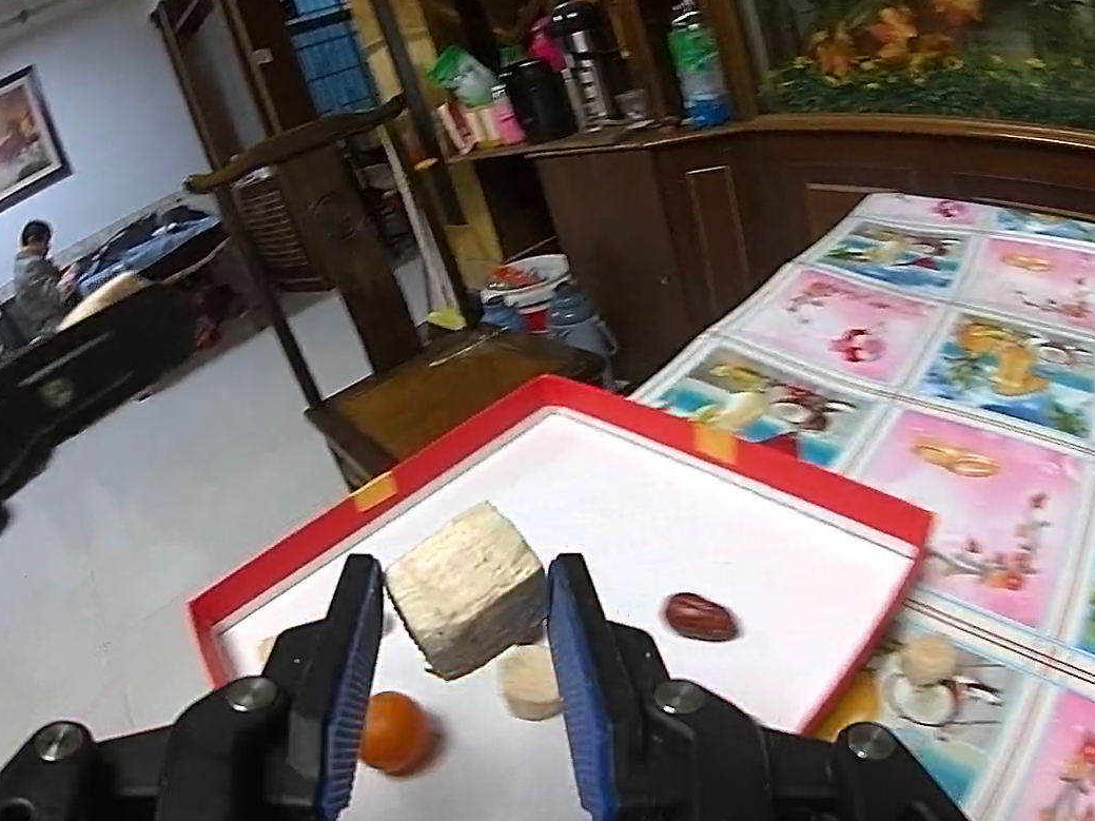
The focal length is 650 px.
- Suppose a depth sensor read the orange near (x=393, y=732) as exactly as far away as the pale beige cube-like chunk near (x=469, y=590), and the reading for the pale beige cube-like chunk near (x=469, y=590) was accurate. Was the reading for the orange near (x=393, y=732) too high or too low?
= too low
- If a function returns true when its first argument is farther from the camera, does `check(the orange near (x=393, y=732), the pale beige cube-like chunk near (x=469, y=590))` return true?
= yes
